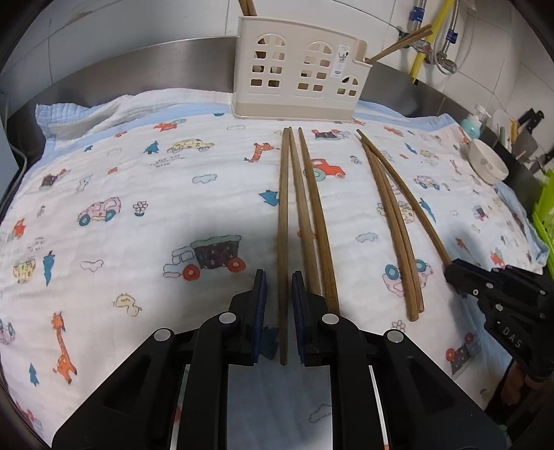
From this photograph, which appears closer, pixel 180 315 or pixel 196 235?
pixel 180 315

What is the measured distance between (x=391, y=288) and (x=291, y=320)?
77 millimetres

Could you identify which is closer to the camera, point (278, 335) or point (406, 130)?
point (278, 335)

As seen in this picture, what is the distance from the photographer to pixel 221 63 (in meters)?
0.25

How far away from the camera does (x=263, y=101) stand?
0.25 meters

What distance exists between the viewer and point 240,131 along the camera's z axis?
0.23m

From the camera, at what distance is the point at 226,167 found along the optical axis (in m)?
0.19

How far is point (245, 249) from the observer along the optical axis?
0.456 ft

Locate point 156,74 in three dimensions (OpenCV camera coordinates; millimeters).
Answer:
(-184, -227, 224)

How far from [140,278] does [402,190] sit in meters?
0.26

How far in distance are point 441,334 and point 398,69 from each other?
548 millimetres

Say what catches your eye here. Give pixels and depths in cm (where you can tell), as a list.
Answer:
- green rack (545, 208)
- cartoon-print cloth (139, 180): 16.4 cm
- beige house-shaped utensil holder (298, 73): 22.1 cm

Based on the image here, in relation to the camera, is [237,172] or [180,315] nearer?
[180,315]

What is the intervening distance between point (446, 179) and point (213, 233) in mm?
342

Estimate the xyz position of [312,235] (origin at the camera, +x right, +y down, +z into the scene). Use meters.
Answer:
(0.024, 0.008, 0.153)

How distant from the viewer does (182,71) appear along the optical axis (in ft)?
0.78

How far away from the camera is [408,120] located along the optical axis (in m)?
0.40

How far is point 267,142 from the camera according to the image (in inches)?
8.83
